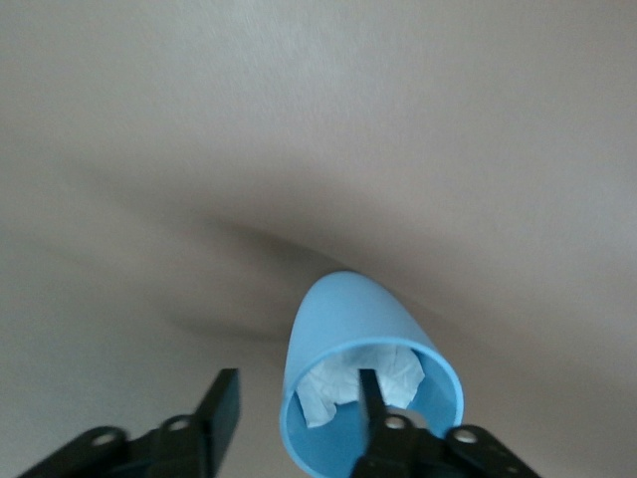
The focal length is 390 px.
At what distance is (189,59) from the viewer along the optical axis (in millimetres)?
215

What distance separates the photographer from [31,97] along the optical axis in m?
0.215

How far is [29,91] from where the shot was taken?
214 millimetres

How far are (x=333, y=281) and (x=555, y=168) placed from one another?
0.161m

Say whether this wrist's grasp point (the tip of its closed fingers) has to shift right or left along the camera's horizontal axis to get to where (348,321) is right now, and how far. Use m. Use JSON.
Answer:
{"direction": "right", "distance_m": 0.022}

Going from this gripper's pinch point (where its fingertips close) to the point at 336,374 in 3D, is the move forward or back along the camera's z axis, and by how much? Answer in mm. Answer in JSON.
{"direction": "forward", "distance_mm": 39}

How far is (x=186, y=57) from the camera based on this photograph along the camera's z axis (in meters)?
0.215

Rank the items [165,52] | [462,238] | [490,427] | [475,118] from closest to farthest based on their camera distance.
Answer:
[165,52]
[475,118]
[462,238]
[490,427]

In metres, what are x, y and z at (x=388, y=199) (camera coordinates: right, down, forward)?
(0.043, -0.028, 0.247)

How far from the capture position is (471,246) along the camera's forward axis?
259mm

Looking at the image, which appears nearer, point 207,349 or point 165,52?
point 165,52

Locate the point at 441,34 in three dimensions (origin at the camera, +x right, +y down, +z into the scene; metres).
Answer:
(0.069, -0.120, 0.220)

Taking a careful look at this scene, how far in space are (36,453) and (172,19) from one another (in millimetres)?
316

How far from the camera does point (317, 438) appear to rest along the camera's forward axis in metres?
0.185

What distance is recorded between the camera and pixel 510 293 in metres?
0.272

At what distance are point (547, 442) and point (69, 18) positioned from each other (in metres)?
0.444

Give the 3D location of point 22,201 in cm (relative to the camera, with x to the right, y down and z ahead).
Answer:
(-18.1, -2.5, 23.1)

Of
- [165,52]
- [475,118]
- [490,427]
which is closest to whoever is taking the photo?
[165,52]

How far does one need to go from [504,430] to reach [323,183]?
24.8cm

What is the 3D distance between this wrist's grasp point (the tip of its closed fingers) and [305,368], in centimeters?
1.8

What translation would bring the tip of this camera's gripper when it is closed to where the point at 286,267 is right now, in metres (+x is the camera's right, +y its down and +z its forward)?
(-0.013, -0.046, 0.091)

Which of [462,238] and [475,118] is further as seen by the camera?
[462,238]

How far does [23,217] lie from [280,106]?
0.171 metres

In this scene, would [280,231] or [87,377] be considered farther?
[87,377]

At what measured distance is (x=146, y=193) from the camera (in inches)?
9.25

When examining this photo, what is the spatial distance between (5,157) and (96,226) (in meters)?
0.061

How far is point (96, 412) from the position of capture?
0.278 m
